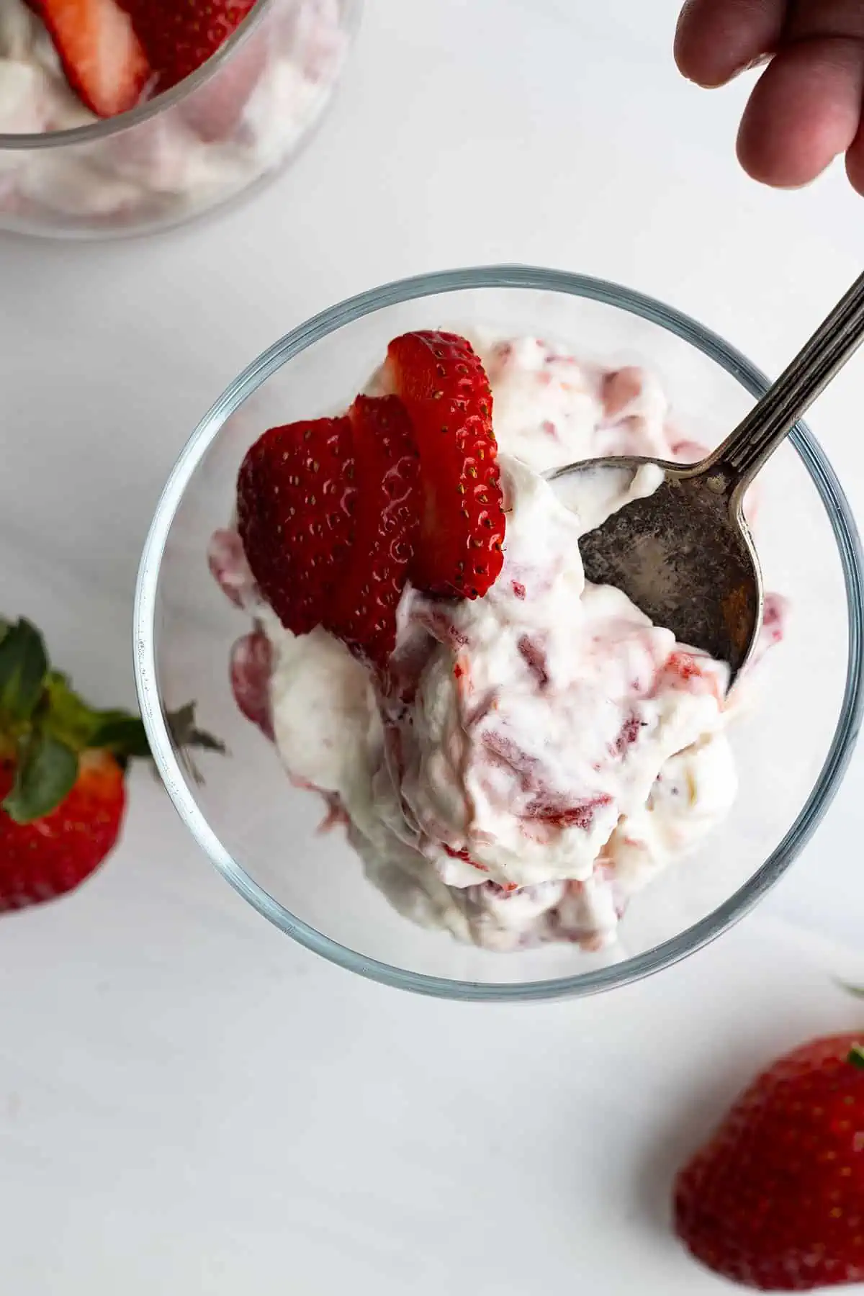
How wide is the strawberry fool dessert at (478, 643), so I know how far to open the claw? Tell me briefly.
roughly 0.067m
Next: overall length of the red strawberry piece at (379, 529). Tell me briefly.
Maybe 0.033m.
Guess how far the spoon bowl at (675, 551) is from the lens. Answer in a sentence.
The depth is 0.243m.
